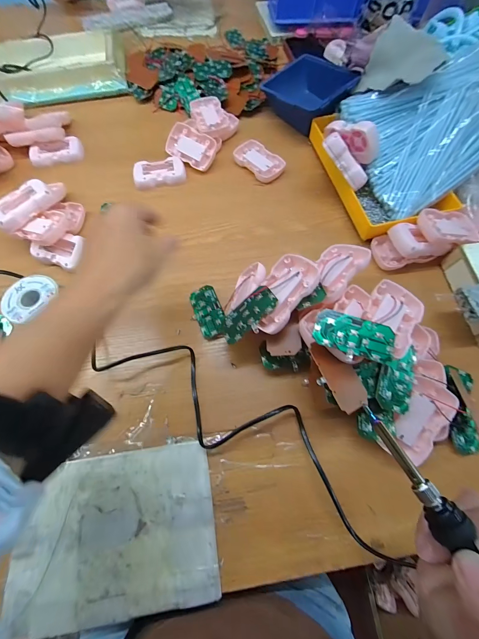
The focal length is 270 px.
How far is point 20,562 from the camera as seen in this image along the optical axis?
0.268 metres

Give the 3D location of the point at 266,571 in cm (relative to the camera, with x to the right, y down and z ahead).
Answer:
(2.8, 25.7, 28.1)

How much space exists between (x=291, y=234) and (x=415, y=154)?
0.206 meters

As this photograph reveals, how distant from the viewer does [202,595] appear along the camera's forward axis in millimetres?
263

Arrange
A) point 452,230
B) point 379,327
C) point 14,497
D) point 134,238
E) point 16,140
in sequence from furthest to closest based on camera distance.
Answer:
point 16,140, point 452,230, point 379,327, point 134,238, point 14,497

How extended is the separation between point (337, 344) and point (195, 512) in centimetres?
22.7

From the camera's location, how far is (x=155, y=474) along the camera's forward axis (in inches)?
11.67

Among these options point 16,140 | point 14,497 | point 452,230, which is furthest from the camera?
point 16,140

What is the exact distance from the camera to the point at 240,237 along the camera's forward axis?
0.421 meters

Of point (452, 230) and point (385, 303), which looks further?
point (452, 230)

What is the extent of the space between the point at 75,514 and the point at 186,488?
0.115 metres

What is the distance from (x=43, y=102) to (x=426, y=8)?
0.761 meters

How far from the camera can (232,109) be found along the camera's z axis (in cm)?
49.6

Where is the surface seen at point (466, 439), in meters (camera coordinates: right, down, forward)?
(0.260, 0.137, 0.312)

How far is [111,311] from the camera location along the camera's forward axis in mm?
201

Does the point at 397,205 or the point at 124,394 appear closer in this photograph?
the point at 124,394

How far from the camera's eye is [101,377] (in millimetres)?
337

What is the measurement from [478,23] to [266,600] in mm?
839

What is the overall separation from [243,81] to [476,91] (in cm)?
39.1

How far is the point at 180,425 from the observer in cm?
31.6

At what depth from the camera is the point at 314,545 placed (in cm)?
28.4

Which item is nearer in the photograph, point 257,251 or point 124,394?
point 124,394

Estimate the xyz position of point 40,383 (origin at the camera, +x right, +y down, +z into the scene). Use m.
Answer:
(-0.123, 0.039, 0.166)
